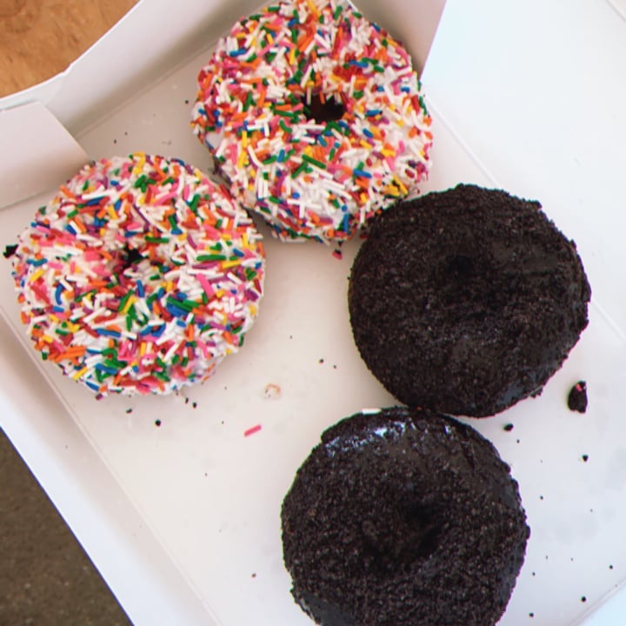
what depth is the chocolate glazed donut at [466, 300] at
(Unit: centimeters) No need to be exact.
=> 45
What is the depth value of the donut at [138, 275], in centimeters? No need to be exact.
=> 46
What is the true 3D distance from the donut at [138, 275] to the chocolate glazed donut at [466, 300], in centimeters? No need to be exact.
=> 12
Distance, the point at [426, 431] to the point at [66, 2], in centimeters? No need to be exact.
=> 20
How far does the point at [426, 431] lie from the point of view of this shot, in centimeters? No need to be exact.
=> 45
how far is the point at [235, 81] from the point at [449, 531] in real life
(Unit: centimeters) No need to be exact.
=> 18
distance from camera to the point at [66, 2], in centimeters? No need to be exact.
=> 46
